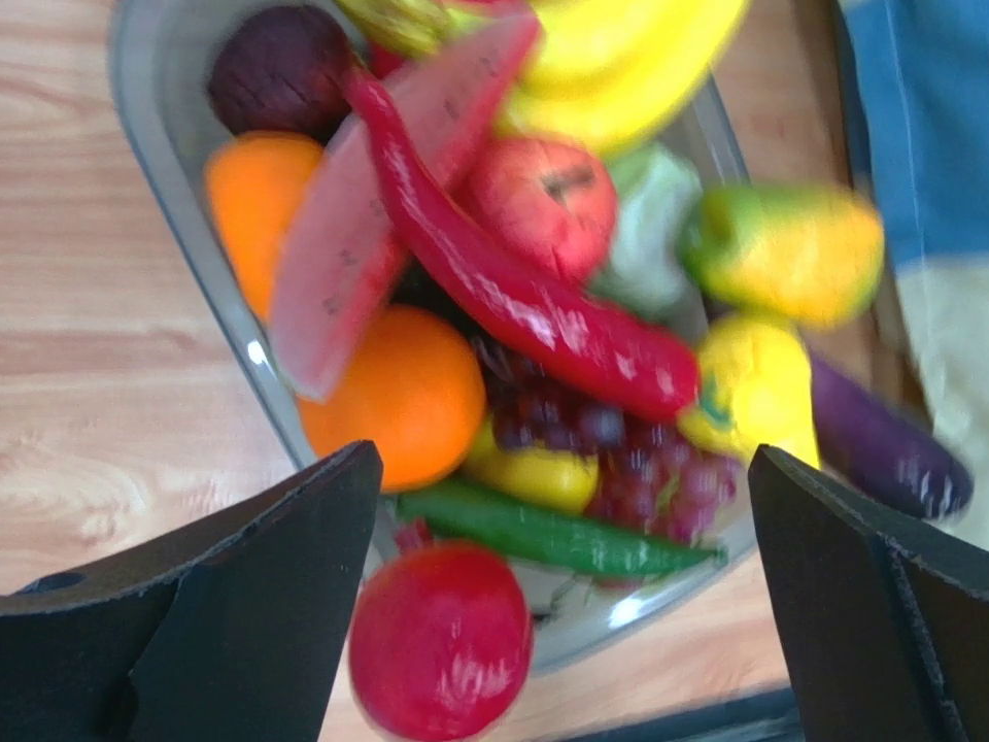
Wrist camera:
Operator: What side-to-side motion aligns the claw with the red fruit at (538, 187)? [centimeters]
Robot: 1.1 centimeters left
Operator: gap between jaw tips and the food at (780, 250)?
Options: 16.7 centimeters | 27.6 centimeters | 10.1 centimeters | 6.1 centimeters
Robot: 16.7 centimeters
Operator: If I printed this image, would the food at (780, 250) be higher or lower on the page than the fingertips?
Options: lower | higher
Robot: higher
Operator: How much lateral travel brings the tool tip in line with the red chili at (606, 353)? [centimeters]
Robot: 1.3 centimeters right
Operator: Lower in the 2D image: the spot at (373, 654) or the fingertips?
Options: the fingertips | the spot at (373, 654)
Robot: the spot at (373, 654)
